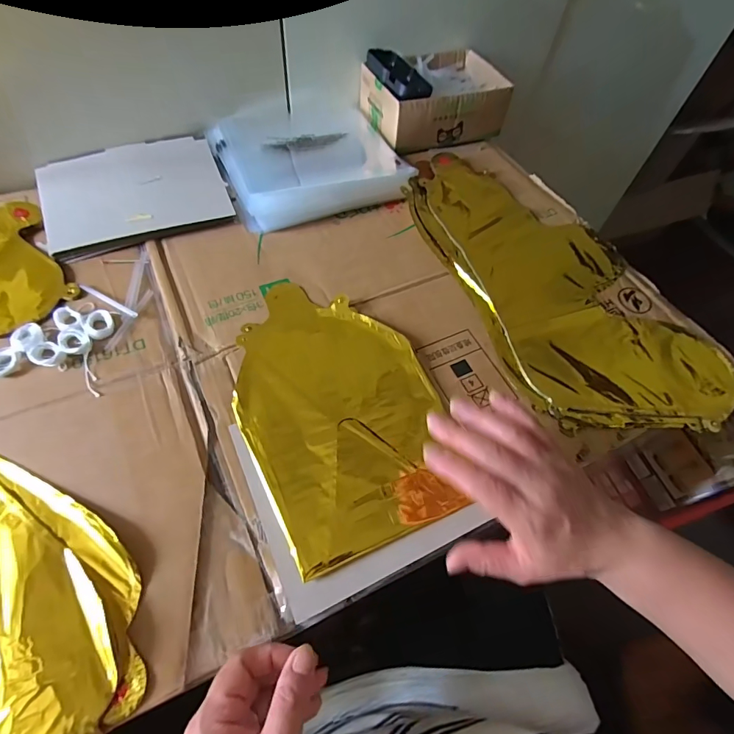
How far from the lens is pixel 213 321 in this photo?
0.430 m

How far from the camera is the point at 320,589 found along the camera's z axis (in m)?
0.314

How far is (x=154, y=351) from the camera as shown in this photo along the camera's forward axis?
1.341 feet

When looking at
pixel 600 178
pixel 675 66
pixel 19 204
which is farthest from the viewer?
pixel 600 178

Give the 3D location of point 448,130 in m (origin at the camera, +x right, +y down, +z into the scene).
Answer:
(0.117, -0.340, 0.610)

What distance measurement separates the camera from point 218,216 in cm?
50.7

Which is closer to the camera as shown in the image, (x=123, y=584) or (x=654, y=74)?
(x=123, y=584)

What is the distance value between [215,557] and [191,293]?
0.267m

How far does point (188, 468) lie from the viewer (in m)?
0.351

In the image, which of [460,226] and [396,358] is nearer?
[396,358]

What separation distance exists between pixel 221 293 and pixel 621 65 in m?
1.233

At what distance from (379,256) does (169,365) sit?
25.5 centimetres

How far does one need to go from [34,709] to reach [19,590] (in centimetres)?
7.4

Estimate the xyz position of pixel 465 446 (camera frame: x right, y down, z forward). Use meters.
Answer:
(0.069, 0.056, 0.296)

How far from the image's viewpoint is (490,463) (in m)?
0.288

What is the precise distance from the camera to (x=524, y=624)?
45.3cm

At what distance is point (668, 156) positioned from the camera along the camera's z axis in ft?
4.456

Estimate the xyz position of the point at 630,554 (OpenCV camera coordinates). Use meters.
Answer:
(0.181, 0.128, 0.291)

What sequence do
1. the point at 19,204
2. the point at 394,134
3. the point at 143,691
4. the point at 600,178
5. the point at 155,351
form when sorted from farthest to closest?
the point at 600,178, the point at 394,134, the point at 19,204, the point at 155,351, the point at 143,691

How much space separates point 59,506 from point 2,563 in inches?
1.85

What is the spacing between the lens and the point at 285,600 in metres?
0.312

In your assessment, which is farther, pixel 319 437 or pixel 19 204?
pixel 19 204

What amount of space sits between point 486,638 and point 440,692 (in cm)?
10.0
